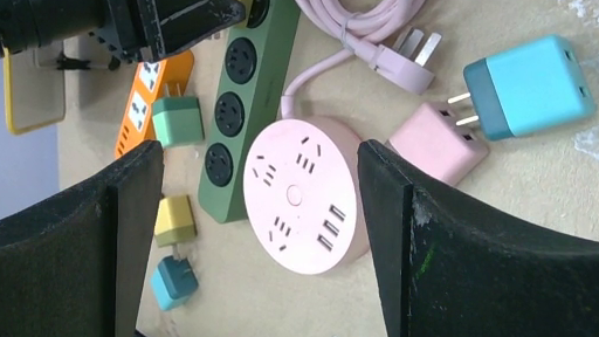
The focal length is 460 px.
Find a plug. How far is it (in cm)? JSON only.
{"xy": [528, 89], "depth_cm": 21.2}
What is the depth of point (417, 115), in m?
0.257
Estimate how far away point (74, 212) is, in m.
0.087
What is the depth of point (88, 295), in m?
0.086
